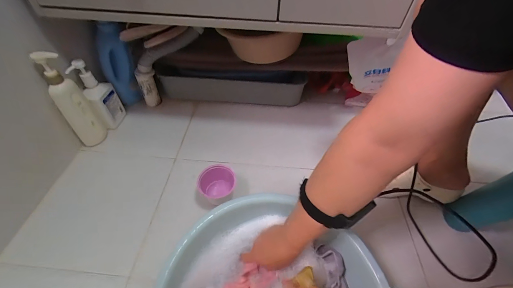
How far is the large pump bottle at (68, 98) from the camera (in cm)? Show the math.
Opposite edges: (38, 51), (99, 143)
True span ≈ 28.2 cm
Span in pixels = √((99 - 38)² + (143 - 51)²) = 110 px
Focal length ≈ 230 px
Depth = focal length × true span / span in pixels = 230 × 28.2 / 110 = 59.0 cm
